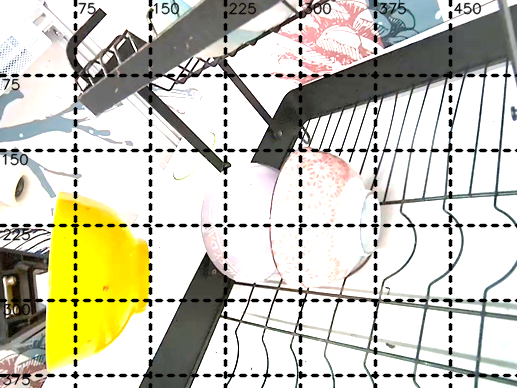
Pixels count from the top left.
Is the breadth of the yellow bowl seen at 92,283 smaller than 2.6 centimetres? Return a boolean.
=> False
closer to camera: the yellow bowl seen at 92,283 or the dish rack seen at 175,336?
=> The yellow bowl is the nearer one.
